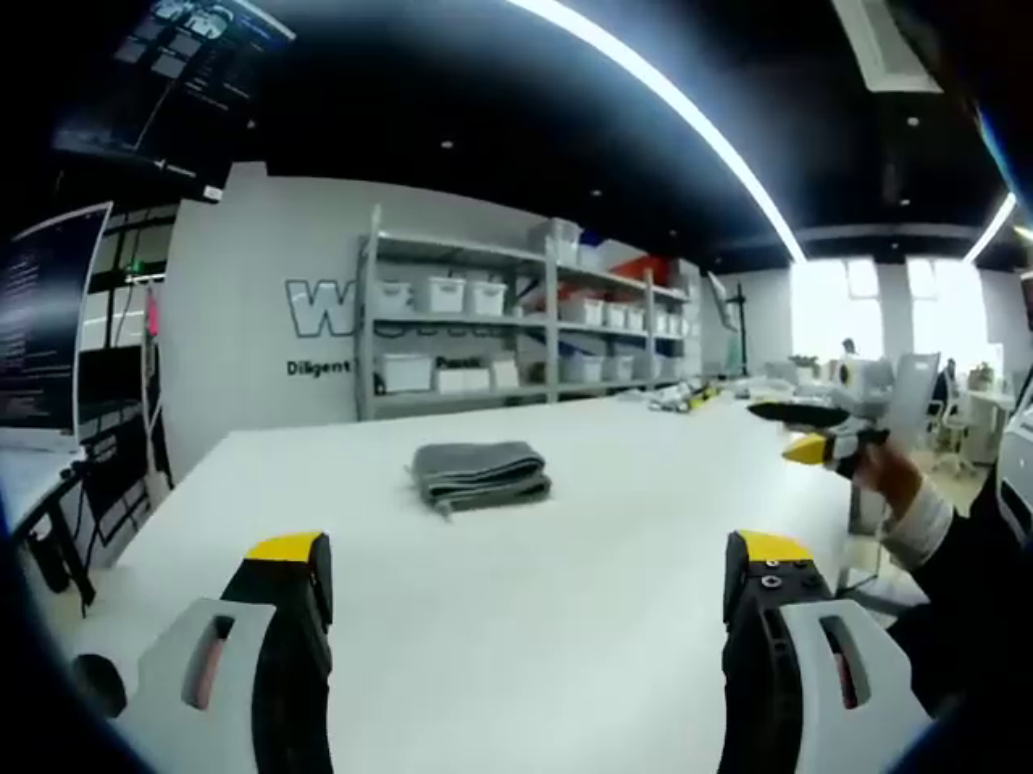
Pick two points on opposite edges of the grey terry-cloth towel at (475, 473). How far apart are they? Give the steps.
True size ≈ 17.5 cm
Opposite edges: (417, 483), (545, 462)
Apparent size = √((545 - 417)² + (483 - 462)²) = 130 px
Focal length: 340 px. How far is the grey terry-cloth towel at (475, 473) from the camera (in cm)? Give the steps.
Depth = focal length × true size / apparent size = 340 × 17.5 / 130 = 45.8 cm
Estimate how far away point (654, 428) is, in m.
0.925
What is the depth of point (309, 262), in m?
2.206
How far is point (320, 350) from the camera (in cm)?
234.0
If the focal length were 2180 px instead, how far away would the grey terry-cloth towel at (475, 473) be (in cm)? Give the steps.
Depth = focal length × true size / apparent size = 2180 × 17.5 / 130 = 293.5 cm
